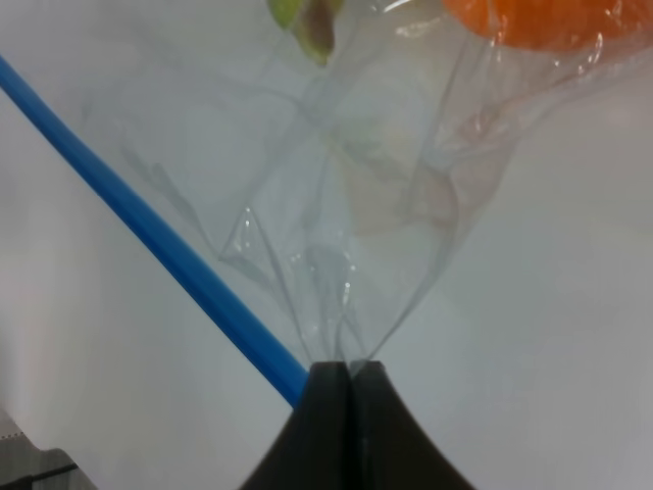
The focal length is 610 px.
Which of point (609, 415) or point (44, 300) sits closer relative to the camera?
point (609, 415)

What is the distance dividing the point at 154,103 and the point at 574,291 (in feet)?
0.908

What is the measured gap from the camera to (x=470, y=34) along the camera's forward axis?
0.240 m

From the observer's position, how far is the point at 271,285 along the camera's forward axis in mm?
323

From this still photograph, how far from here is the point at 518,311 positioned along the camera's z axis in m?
0.229

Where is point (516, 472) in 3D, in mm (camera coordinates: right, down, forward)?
(71, 82, 229)

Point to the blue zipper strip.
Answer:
(154, 246)

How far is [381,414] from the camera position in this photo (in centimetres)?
9.4

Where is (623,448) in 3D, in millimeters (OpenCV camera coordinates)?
(99, 66, 204)

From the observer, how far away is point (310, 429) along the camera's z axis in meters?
0.091

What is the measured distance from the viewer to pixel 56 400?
0.454m

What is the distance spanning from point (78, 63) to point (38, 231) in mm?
130

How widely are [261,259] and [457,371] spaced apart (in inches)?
4.95

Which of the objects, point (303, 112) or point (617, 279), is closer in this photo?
point (617, 279)

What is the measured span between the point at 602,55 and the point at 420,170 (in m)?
0.080

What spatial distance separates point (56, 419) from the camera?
45.3 cm

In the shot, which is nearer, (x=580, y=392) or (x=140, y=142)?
(x=580, y=392)

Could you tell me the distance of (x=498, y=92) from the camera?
231 mm
